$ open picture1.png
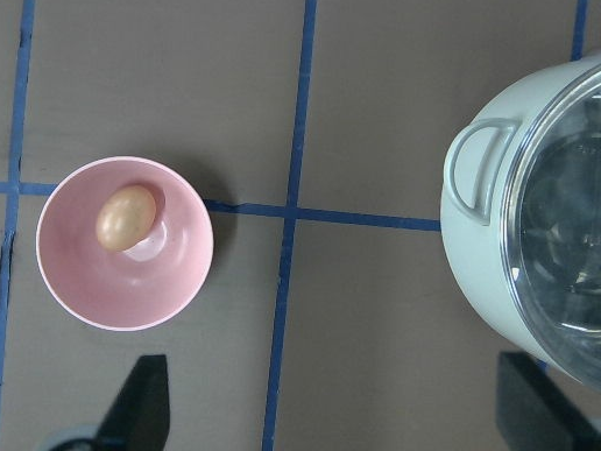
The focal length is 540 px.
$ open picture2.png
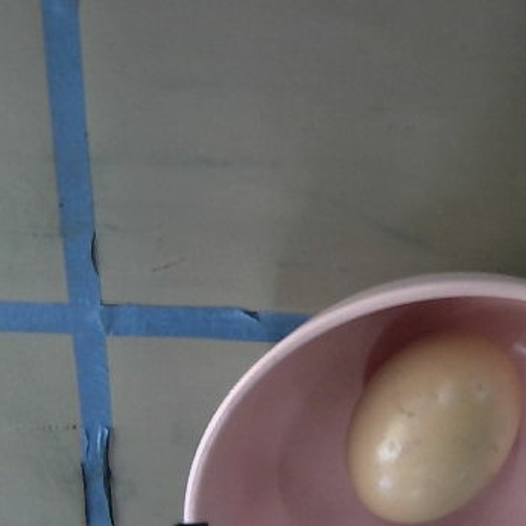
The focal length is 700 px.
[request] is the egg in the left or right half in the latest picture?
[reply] right
